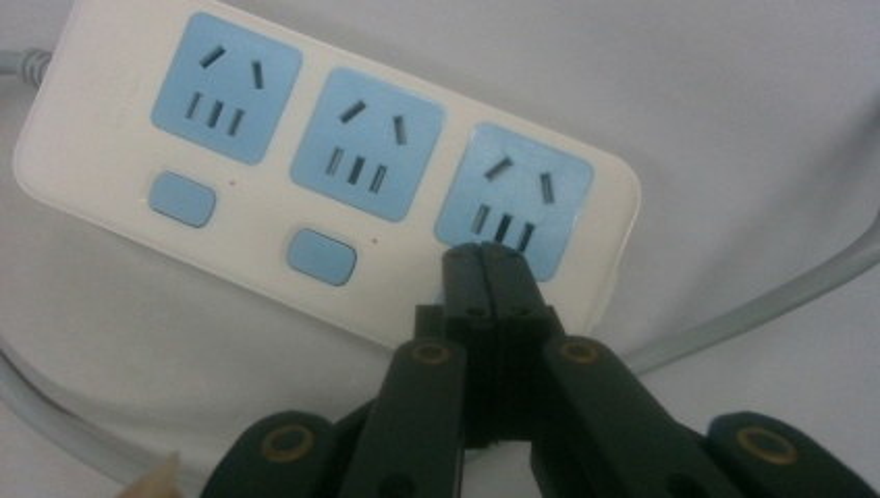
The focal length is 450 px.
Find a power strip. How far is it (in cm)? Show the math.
Position in the image: (243, 146)
Edges: (48, 73), (609, 292)
Size in pixels = √((609 - 48)² + (292 - 73)²) = 602 px
Actual size ≈ 16.3 cm
Distance = focal length × actual size / size in pixels = 450 × 16.3 / 602 = 12.2 cm
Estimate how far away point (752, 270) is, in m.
0.146
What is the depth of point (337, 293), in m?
0.119
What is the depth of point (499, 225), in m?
0.118
